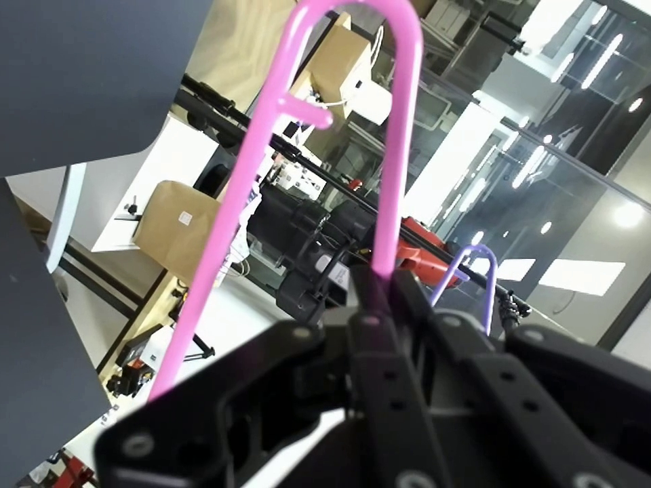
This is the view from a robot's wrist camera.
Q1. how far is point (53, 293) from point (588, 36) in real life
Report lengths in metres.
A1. 3.92

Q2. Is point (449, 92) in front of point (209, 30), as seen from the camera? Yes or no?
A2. no

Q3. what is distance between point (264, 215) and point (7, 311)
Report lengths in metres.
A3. 1.31

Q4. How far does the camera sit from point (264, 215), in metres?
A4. 2.15

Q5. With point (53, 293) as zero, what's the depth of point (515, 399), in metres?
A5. -0.92

